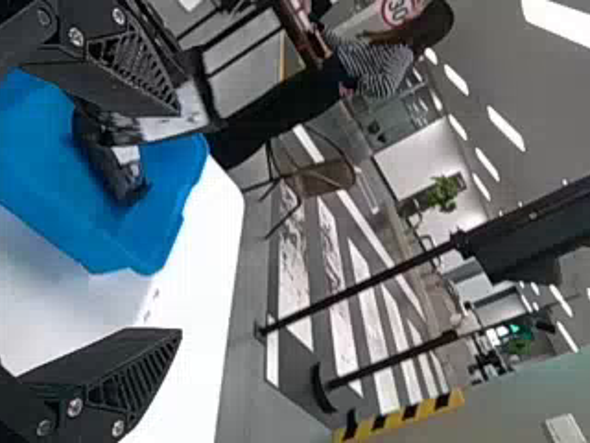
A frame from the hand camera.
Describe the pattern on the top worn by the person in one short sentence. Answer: The top has dark and light stripes.
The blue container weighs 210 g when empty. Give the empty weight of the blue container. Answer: 210 g
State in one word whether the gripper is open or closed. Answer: Open
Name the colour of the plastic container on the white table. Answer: Bright blue
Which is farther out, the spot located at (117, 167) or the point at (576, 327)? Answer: The point at (576, 327).
